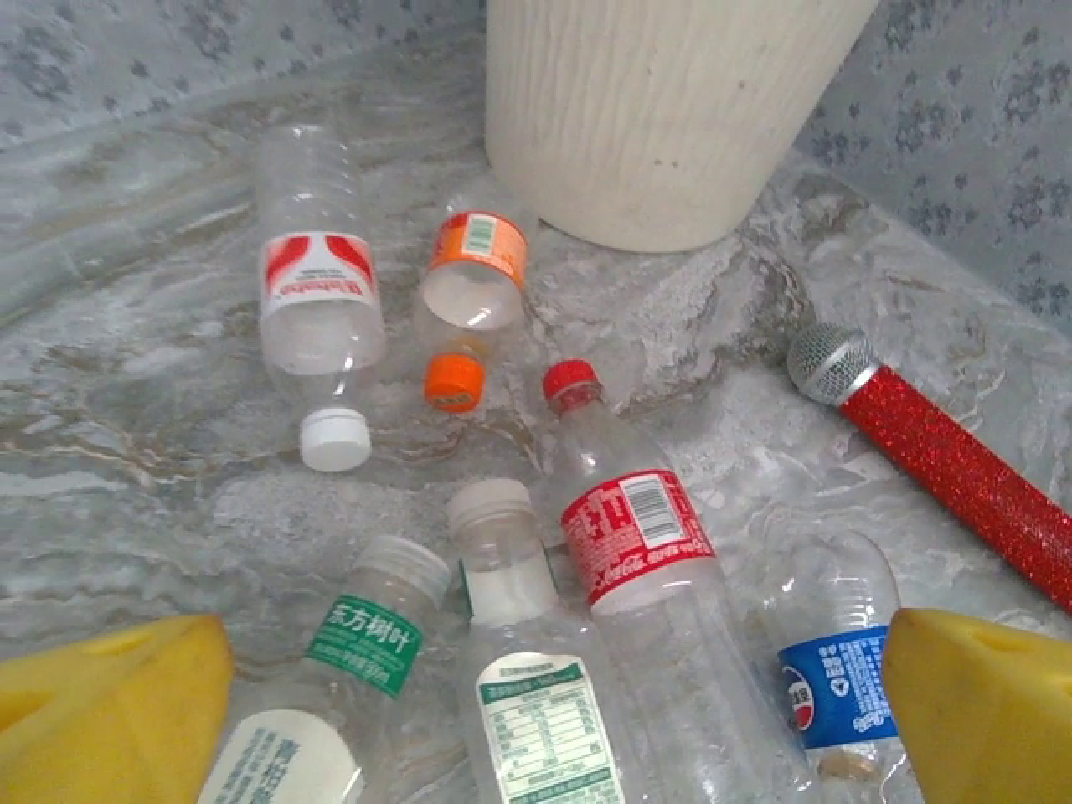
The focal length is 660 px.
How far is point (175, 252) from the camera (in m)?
0.406
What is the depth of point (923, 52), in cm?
54.3
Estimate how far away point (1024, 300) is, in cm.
57.7
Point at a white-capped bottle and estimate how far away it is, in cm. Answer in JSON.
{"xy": [322, 322], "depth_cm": 32.2}
